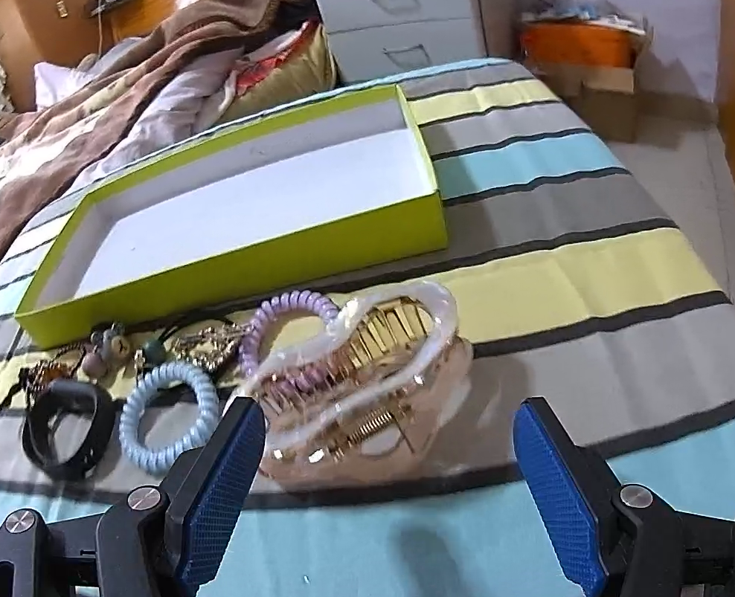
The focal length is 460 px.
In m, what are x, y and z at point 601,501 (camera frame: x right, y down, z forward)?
(0.043, 0.038, 0.071)

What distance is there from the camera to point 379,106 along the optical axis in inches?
12.32

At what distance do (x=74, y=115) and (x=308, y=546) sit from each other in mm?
1455

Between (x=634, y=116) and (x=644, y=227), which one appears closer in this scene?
(x=644, y=227)

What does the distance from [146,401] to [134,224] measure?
0.193 metres

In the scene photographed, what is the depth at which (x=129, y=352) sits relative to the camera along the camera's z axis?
225mm

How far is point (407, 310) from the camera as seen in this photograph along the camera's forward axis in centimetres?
16.3

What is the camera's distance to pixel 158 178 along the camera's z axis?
1.110 feet

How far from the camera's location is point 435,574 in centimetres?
12.4

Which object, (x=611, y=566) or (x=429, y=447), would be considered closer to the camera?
(x=611, y=566)

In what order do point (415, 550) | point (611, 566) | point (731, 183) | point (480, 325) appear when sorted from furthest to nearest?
point (731, 183) → point (480, 325) → point (415, 550) → point (611, 566)

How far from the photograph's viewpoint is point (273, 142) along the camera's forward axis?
0.328 meters

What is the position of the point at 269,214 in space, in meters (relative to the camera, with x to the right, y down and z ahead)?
(-0.062, -0.053, 0.284)

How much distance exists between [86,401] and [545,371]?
0.709ft

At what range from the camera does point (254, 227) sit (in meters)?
0.278

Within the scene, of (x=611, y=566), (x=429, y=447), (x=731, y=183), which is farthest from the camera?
(x=731, y=183)

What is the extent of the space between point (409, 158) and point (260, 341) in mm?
156

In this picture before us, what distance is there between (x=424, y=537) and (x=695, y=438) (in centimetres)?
10.1

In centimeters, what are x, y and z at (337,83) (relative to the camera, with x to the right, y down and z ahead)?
(-8.2, -55.4, 109.2)

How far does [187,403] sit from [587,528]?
7.06 inches

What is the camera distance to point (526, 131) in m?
0.278

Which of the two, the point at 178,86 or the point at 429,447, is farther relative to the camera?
the point at 178,86

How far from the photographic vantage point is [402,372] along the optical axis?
140mm
